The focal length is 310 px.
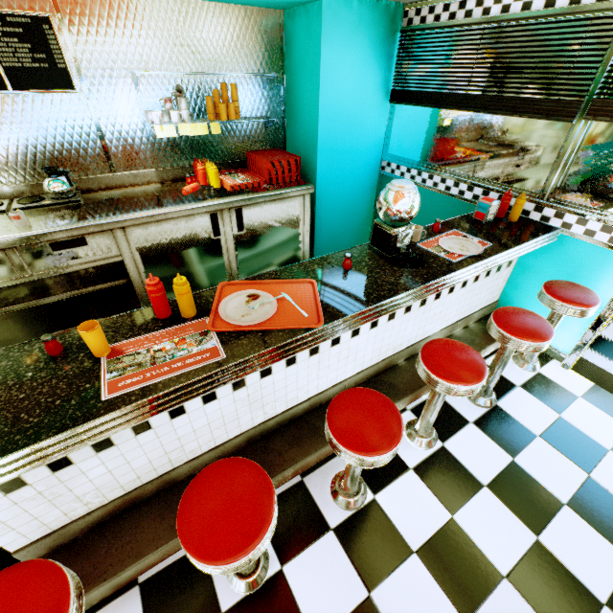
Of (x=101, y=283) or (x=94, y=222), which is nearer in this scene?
(x=94, y=222)

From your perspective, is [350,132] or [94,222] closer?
[94,222]

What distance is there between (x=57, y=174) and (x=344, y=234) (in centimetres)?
314

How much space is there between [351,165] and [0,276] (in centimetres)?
355

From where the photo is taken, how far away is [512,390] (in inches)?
104

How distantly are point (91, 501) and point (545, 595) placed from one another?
2399mm

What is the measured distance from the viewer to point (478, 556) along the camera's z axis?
1717mm

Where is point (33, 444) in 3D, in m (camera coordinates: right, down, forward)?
(-0.90, 0.46, 1.01)

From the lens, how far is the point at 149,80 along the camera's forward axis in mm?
2900

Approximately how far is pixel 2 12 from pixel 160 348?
298cm

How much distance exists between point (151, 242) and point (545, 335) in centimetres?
319

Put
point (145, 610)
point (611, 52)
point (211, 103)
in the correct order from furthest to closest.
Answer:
1. point (211, 103)
2. point (611, 52)
3. point (145, 610)

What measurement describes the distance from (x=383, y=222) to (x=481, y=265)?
75 centimetres

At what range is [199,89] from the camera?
3.14m

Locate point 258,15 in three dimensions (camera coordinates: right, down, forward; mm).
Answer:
(-486, -2919, 3078)

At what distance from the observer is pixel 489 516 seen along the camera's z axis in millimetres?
1875

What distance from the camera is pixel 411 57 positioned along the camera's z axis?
3.25 m

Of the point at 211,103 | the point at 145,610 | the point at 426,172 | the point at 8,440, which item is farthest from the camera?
the point at 426,172

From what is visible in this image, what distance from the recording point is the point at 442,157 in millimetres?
3299

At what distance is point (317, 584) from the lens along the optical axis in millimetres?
1613

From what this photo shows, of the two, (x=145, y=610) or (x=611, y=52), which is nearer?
(x=145, y=610)

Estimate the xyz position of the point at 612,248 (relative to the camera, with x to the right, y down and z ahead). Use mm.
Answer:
(2323, -440, 2326)

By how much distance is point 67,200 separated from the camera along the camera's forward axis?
273cm
